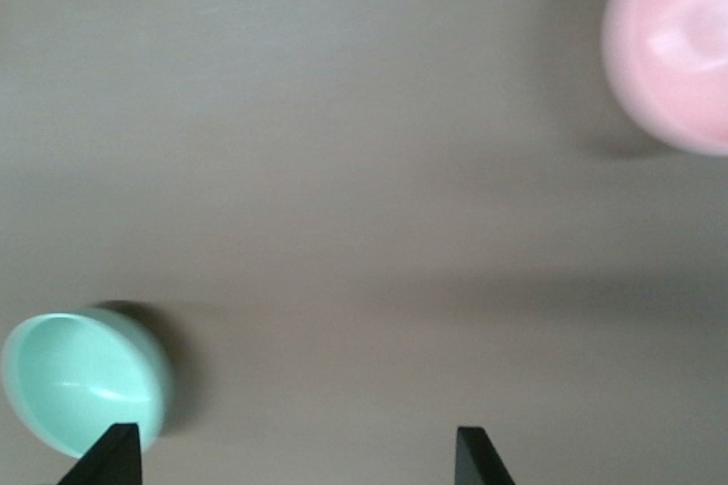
- fingers to the bowl at (83,372) forward along the gripper's pointing direction (cm): 29.5
- the bowl at (83,372) offset from gripper (L/R) (cm): left 20.9
